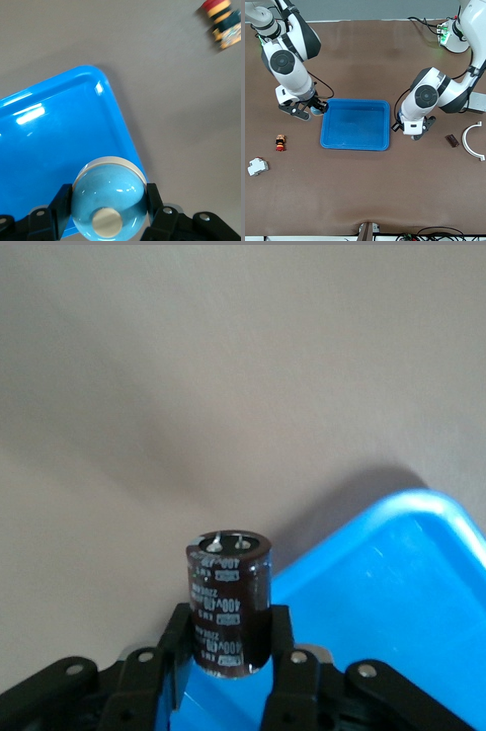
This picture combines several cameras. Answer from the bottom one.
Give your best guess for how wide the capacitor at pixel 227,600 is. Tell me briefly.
Width-wise, the capacitor at pixel 227,600 comes in at 2.8 cm.
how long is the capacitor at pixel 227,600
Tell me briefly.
The longest measurement of the capacitor at pixel 227,600 is around 5.1 cm.
